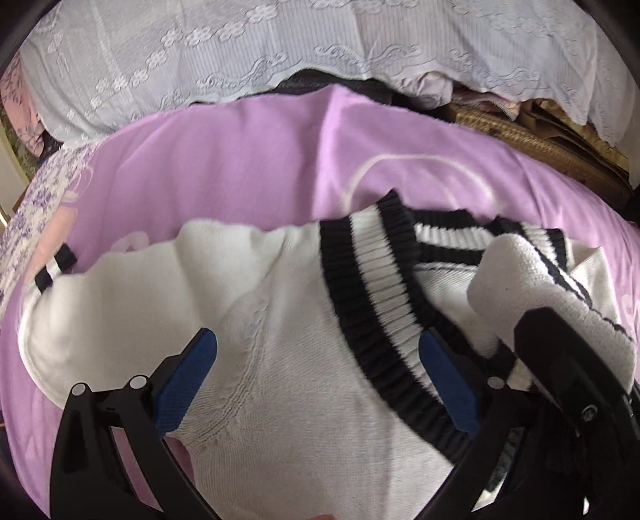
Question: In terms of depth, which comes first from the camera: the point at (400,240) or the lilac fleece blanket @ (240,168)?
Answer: The point at (400,240).

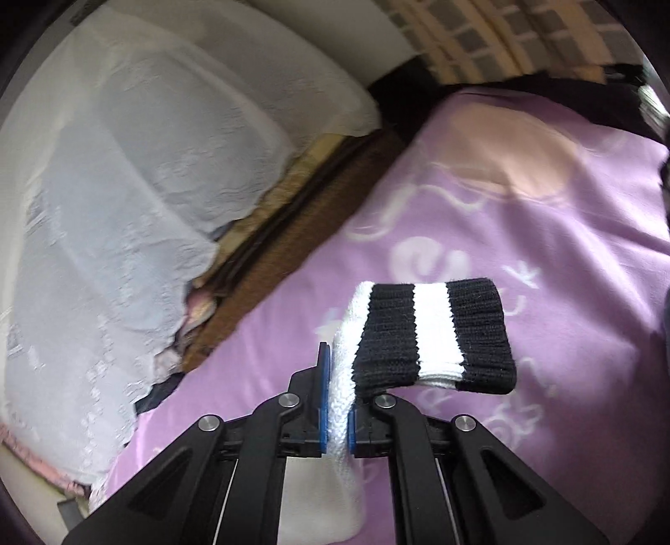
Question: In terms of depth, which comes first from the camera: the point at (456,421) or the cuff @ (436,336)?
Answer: The point at (456,421).

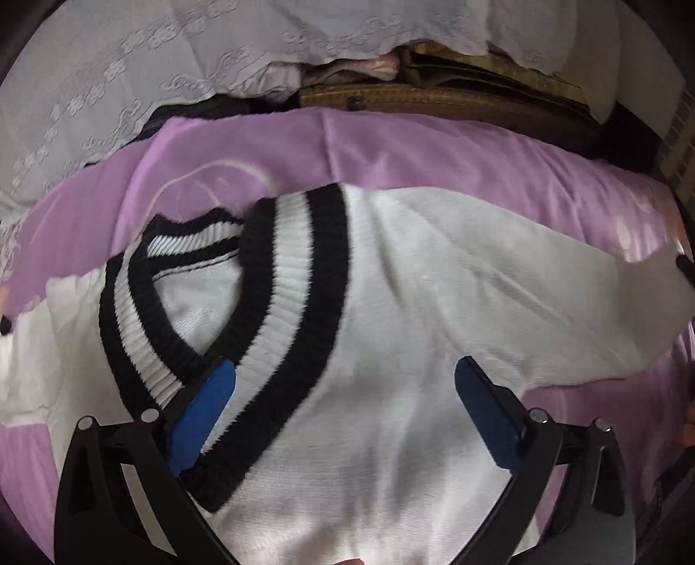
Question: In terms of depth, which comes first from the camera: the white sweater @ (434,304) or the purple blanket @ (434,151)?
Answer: The white sweater.

